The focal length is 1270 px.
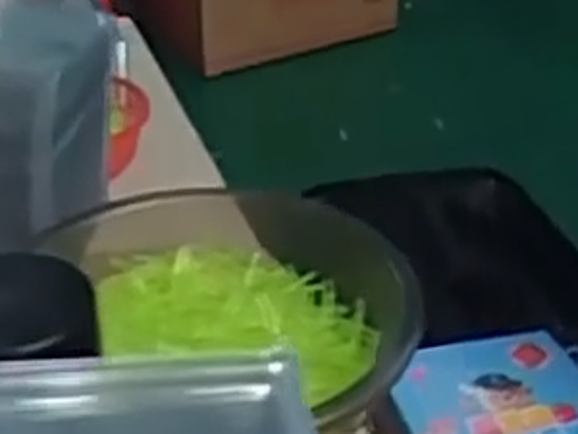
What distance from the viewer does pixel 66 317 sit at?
0.497 meters

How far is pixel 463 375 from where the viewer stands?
36.45 inches

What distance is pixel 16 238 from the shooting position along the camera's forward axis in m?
0.755

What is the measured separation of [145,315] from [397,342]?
0.138 meters

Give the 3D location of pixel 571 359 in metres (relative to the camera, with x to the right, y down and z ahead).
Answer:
(0.214, 0.108, 0.965)

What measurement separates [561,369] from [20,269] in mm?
548

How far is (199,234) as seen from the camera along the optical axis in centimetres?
77.8

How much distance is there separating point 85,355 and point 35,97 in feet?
0.942

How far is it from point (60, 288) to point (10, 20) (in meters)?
0.338

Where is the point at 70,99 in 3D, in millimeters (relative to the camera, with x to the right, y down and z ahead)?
(-126, -68, 743)

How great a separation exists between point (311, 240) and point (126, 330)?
125 millimetres

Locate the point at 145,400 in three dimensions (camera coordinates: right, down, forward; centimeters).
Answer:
(-5.1, 6.5, 47.0)

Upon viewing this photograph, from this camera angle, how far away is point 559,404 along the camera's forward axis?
90.8 cm

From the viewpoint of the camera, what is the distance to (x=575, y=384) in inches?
37.07

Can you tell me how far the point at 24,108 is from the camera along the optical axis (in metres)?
0.718

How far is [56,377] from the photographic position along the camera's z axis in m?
0.462

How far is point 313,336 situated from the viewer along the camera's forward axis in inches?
28.47
